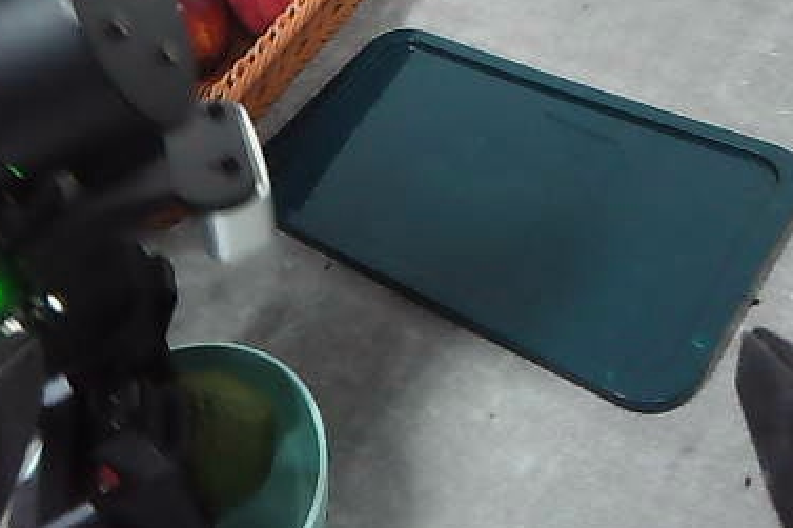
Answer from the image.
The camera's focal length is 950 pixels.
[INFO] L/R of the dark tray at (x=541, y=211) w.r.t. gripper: right
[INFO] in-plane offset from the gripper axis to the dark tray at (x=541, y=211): right 7.7 cm, down 13.9 cm
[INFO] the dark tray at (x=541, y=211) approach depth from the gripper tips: 32.9 cm
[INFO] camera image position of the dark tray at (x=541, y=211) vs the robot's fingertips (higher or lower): higher
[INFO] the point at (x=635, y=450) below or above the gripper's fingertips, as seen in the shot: below
